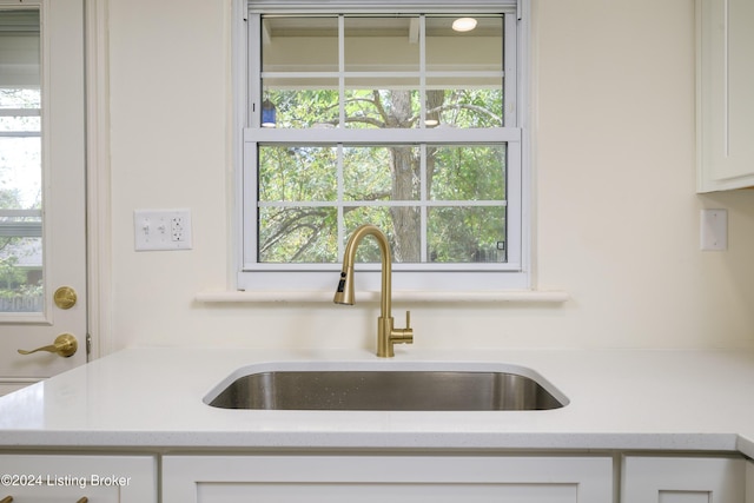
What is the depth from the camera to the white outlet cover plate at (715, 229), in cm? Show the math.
Edges: (713, 208), (713, 251)
True size parallel to the image plane ≈ 12.5 cm
Apparent size = 251 − 208 = 43 px
Focal length ≈ 430 px
Distance = focal length × true size ÷ apparent size = 430 × 12.5 ÷ 43 = 125.0 cm
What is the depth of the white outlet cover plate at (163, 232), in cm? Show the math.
Edges: (134, 230), (191, 230)
True size parallel to the image plane ≈ 17.3 cm
Apparent size = 191 − 134 = 57 px
Distance = focal length × true size ÷ apparent size = 430 × 17.3 ÷ 57 = 130.5 cm
